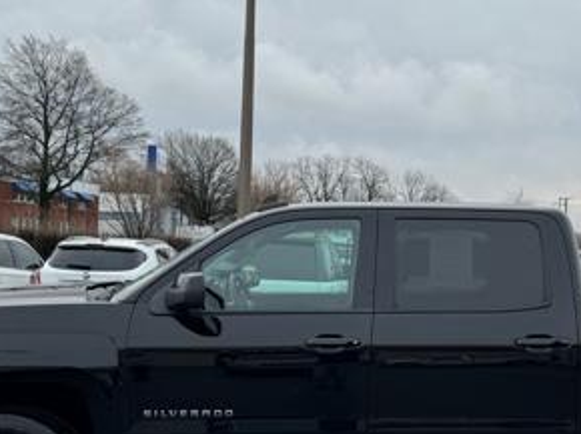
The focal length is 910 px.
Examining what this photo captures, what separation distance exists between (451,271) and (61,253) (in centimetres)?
1028

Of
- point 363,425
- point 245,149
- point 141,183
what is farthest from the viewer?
point 141,183

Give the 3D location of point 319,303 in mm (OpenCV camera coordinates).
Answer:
(151, 444, 4671)

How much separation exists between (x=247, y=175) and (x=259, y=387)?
39.7 feet

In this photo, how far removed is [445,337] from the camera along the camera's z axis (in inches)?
179

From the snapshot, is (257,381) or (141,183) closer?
(257,381)

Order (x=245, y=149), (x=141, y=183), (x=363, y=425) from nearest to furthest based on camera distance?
(x=363, y=425) < (x=245, y=149) < (x=141, y=183)

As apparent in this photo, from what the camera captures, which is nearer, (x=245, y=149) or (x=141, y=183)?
(x=245, y=149)

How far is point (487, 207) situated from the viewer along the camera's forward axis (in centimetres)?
485

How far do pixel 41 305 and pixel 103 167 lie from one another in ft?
180

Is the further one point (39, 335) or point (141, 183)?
point (141, 183)

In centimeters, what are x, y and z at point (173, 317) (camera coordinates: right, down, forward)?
(-58, 51, 467)

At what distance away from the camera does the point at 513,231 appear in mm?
4755

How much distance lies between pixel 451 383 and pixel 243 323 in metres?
1.09

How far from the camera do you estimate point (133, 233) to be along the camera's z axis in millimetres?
58894

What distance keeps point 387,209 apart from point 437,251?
354mm

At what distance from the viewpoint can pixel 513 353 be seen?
177 inches

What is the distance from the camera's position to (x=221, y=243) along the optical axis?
4.77m

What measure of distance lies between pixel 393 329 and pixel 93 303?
1.54 meters

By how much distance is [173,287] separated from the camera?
182 inches

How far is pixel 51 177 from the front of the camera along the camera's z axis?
53.2m

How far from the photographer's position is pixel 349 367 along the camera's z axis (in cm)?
454

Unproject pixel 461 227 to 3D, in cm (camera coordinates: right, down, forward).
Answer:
(91, 5, 477)
